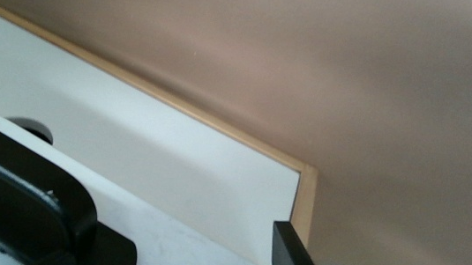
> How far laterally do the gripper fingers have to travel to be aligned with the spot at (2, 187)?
left by 69 mm
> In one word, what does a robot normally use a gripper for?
Grasping
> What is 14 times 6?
14 times 6 is 84.
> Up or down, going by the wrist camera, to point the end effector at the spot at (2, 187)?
up
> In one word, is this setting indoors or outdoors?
Indoors
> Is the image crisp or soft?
The image is rather soft and slightly grainy.
